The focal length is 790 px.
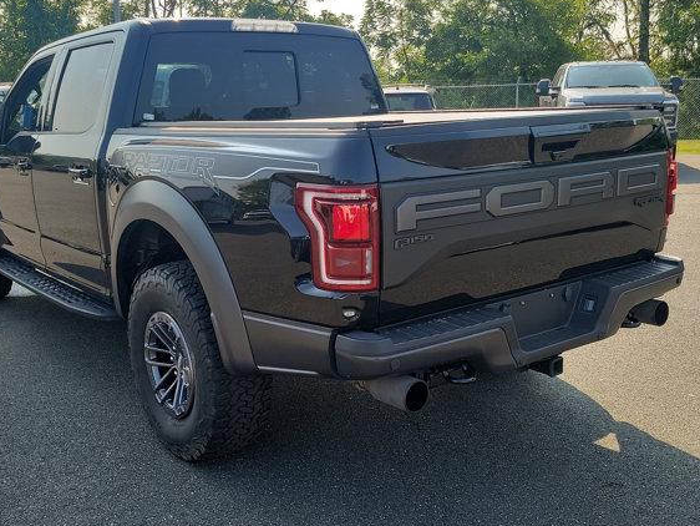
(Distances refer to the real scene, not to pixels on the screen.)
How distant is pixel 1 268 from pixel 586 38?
33.6 metres

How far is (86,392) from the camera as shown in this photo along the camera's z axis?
4331 millimetres

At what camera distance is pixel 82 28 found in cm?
3840

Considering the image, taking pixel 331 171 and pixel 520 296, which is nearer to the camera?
pixel 331 171

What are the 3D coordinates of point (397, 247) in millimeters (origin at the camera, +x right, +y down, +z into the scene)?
(163, -53, 2710)

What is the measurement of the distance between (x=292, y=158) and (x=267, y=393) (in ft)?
3.50

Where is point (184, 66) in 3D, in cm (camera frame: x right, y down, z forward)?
(-88, -105, 421)

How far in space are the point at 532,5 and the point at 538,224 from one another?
3066 cm

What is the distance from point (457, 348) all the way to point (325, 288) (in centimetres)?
52

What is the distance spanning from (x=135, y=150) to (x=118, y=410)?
1.38 m

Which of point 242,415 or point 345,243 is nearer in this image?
point 345,243

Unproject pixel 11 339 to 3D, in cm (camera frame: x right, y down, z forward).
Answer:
(-228, 52, 529)

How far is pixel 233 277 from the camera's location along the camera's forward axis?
9.93ft

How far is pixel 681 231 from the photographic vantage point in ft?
28.1

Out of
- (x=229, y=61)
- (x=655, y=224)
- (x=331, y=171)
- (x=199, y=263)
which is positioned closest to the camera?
(x=331, y=171)

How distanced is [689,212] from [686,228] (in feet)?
4.06

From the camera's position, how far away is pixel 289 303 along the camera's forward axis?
284 centimetres

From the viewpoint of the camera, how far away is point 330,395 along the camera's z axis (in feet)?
14.0

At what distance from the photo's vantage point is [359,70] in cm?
503

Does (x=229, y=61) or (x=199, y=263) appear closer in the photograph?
(x=199, y=263)

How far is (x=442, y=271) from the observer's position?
2886 mm

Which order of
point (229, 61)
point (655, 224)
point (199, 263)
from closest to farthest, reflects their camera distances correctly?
point (199, 263), point (655, 224), point (229, 61)

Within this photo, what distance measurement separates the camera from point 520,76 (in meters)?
30.5
